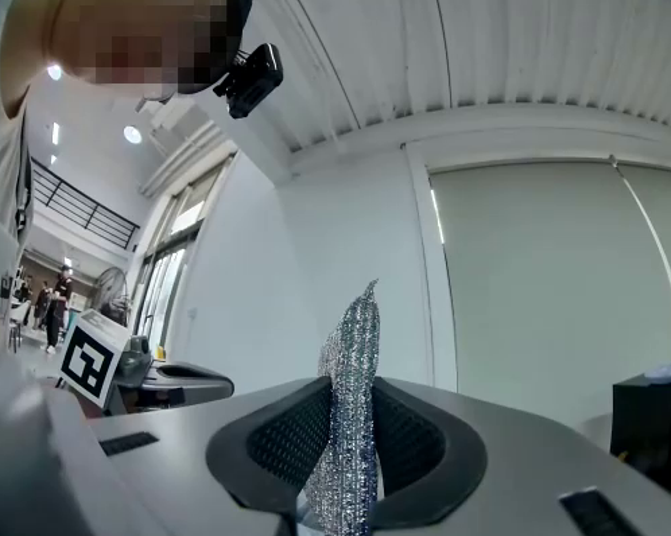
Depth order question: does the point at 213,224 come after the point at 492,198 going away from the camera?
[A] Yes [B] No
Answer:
[A]
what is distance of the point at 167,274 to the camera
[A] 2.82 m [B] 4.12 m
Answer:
[A]
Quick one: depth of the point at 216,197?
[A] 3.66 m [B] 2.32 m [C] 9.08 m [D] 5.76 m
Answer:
[B]
